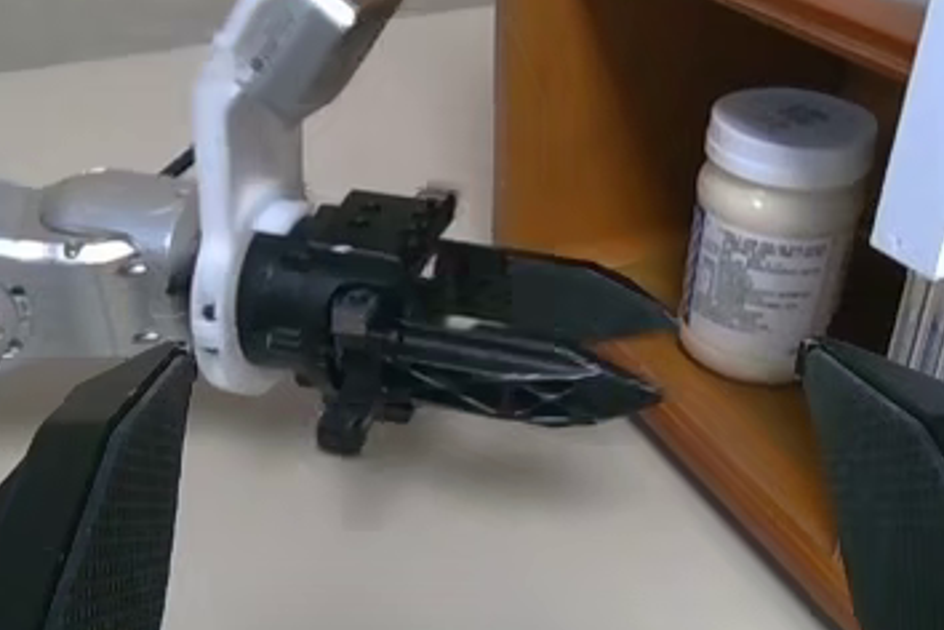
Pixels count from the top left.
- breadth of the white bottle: 0.05 meters
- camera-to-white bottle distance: 0.31 meters
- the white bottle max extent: 0.10 meters
